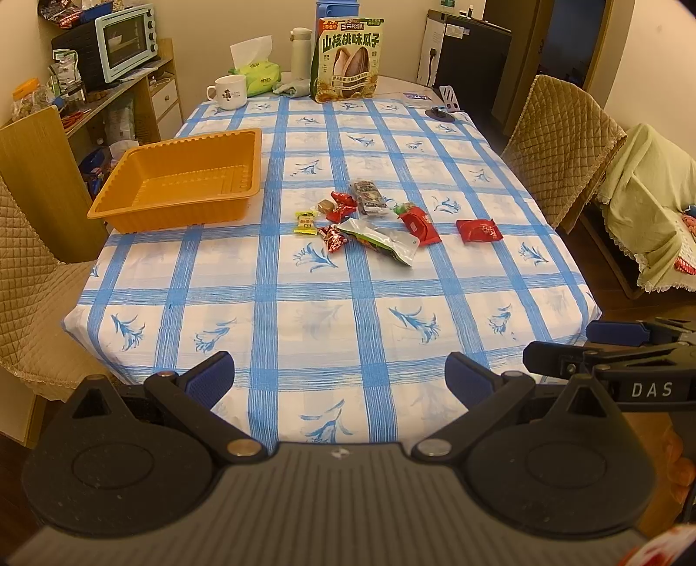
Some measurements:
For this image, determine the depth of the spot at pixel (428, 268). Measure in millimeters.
434 mm
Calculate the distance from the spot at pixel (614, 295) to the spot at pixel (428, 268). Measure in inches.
73.0 in
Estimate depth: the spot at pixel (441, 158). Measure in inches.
25.3 in
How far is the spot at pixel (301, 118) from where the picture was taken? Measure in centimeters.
72.2 cm
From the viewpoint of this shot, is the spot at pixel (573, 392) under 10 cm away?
yes
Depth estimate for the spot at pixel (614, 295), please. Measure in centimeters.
144.4 cm
